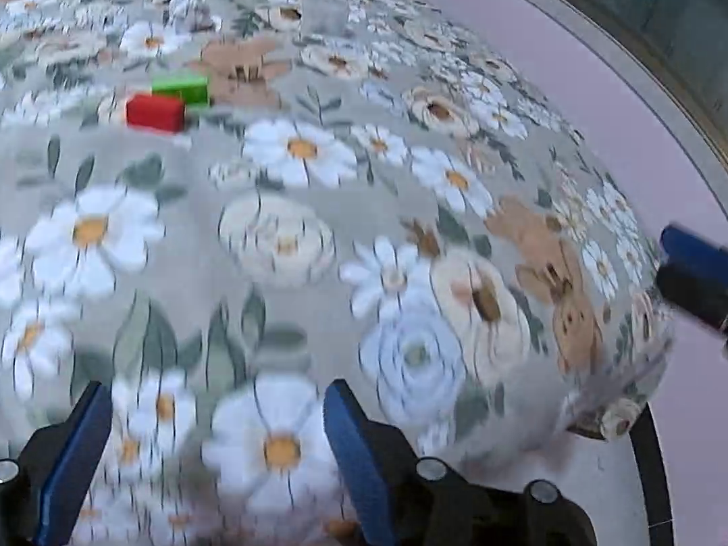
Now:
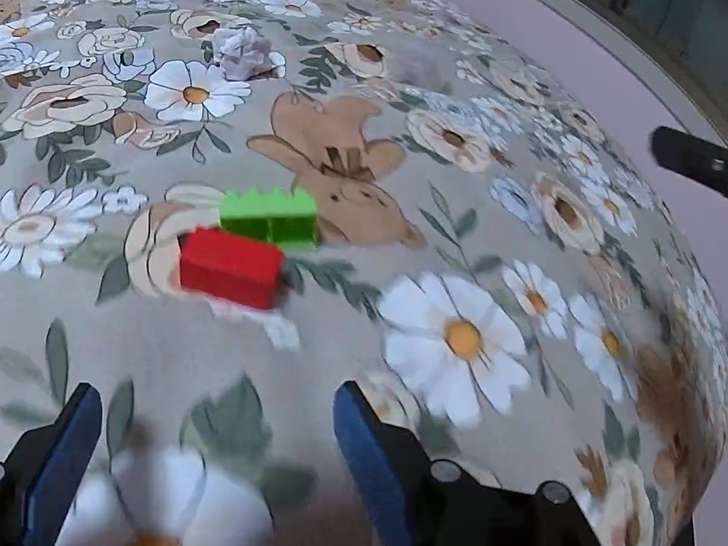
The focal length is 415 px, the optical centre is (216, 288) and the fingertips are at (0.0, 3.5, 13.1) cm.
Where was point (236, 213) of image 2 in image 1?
[161, 86]
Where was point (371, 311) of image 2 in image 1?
[239, 134]
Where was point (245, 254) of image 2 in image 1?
[164, 105]
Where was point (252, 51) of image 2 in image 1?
[194, 12]
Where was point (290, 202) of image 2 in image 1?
[193, 80]
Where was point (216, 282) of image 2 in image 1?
[145, 117]
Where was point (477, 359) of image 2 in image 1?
[311, 158]
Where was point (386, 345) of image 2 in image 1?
[245, 148]
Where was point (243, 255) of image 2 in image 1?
[162, 105]
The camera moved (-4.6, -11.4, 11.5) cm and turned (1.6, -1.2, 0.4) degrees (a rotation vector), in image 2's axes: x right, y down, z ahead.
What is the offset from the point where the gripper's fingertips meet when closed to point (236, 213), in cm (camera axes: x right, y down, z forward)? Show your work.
Same point in image 1: (161, 86)
Lens distortion: too large to triangulate
Depth by eye ≈ 18.1 cm
Right of the camera = (x - centre x) × depth / focal length = (236 - 216) × 18.1 / 415 = 0.9 cm
Down from the camera = (y - centre y) × depth / focal length = (213 - 288) × 18.1 / 415 = -3.3 cm
Offset = (right, down, depth) - fingertips = (0.9, -3.3, 18.1) - (0.0, 3.5, 13.1) = (0.9, -6.8, 5.0) cm
Between the fingers? no
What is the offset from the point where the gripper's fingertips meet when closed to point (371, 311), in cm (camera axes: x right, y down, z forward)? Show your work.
Same point in image 1: (239, 134)
Lens distortion: too large to triangulate
Depth by eye ≈ 17.2 cm
Right of the camera ≈ 6.8 cm
Down from the camera ≈ 1.0 cm
Offset = (right, down, depth) - fingertips = (6.8, 1.0, 17.2) - (0.0, 3.5, 13.1) = (6.8, -2.5, 4.1) cm
Between the fingers? no
